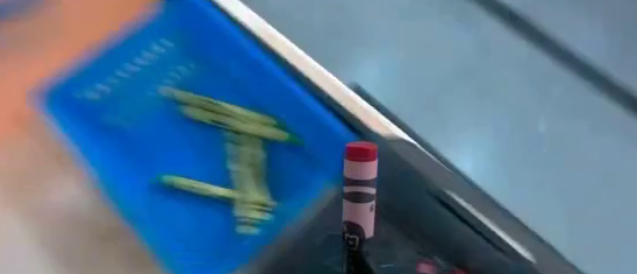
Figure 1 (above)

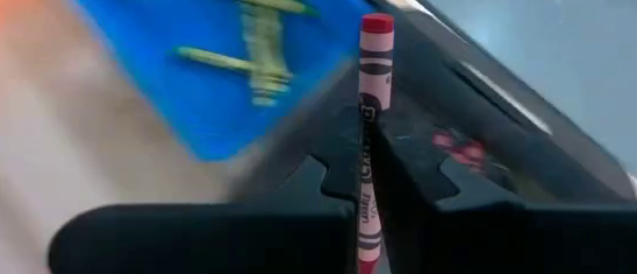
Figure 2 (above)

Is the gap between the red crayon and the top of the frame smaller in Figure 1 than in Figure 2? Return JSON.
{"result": "no"}
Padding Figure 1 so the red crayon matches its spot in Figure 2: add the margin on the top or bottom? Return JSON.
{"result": "bottom"}
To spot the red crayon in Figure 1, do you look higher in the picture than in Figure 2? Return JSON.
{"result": "no"}
